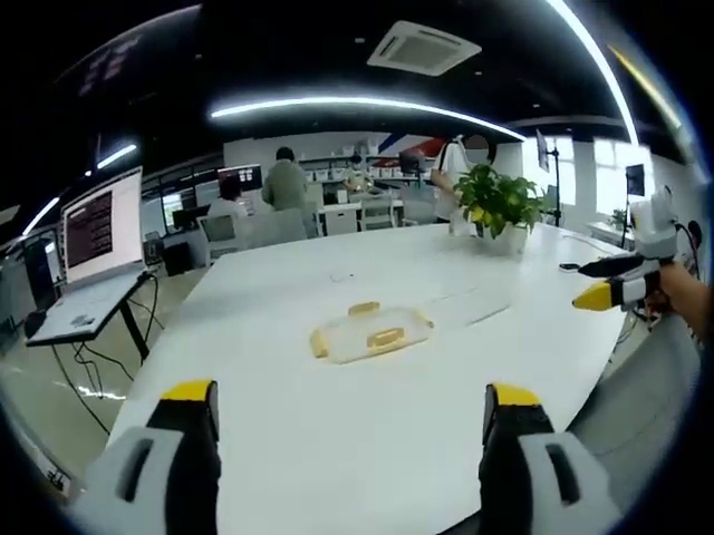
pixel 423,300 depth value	49 centimeters
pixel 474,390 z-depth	24 centimeters
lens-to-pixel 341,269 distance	71 centimeters
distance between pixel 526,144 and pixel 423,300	659 centimeters
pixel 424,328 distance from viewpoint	39 centimeters
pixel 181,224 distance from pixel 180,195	101 centimeters
